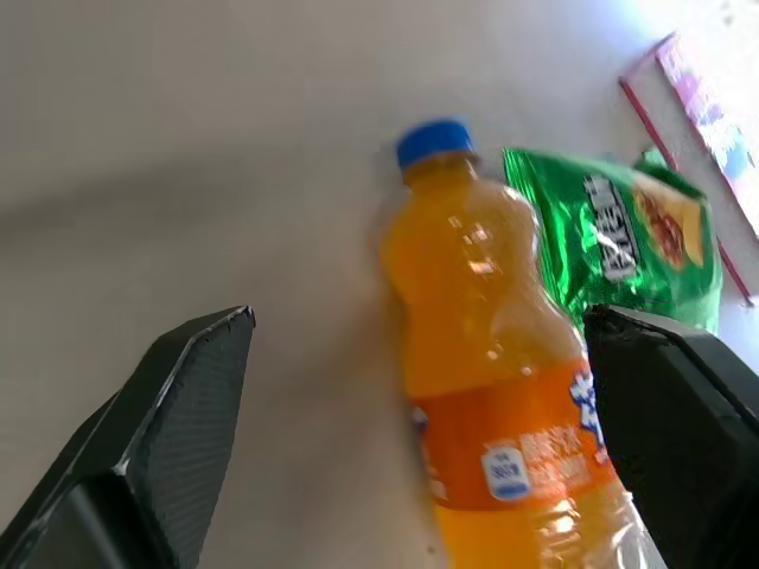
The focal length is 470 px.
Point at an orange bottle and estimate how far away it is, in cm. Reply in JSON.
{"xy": [528, 492], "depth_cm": 12.4}
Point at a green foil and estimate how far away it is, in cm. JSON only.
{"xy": [584, 275], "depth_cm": 17.7}
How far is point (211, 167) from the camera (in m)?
0.14
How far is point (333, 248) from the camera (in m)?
0.16
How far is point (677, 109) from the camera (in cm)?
39.7
